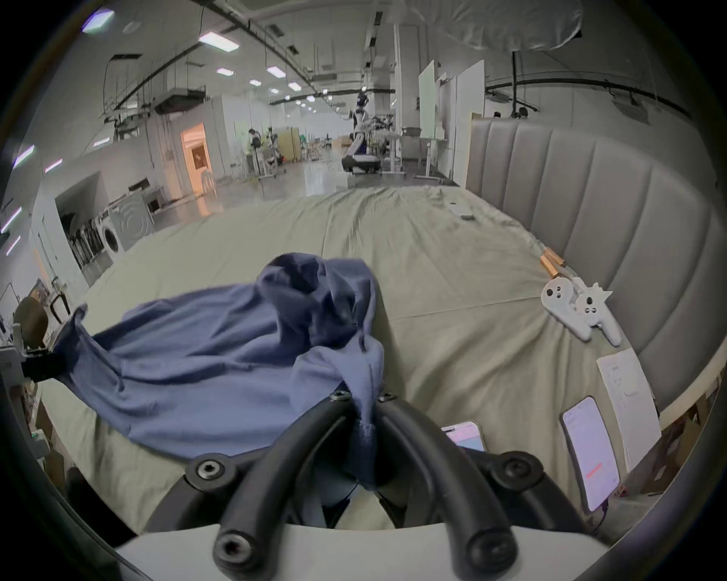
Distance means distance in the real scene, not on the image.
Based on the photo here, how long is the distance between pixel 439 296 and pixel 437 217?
0.356 m

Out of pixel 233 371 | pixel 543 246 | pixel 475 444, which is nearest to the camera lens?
pixel 475 444

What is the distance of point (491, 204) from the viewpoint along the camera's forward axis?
27.05 inches

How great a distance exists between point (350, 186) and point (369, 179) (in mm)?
575

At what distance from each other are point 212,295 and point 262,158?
20.374 ft

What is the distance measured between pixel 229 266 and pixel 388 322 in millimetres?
399

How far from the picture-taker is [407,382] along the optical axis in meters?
0.232

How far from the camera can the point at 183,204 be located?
418.4 cm

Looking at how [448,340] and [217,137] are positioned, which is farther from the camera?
[217,137]

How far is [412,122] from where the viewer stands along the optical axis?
4.130 meters

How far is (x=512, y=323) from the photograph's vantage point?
0.926 feet

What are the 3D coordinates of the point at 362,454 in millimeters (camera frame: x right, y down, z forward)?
(0, 74, 79)

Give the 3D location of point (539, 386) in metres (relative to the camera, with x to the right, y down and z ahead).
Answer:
(0.229, 0.126, 0.199)

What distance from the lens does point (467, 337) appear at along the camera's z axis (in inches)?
10.74

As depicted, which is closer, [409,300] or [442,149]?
[409,300]

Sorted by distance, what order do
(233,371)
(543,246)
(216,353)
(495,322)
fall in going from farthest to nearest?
1. (543,246)
2. (495,322)
3. (216,353)
4. (233,371)

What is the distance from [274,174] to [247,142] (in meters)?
2.287

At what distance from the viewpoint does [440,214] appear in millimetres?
613

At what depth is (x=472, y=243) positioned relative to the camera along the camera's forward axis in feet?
1.537

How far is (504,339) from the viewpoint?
0.863 feet

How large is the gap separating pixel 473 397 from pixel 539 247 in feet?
1.581

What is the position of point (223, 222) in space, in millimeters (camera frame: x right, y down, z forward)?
(-573, -279, 727)

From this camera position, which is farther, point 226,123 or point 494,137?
point 226,123
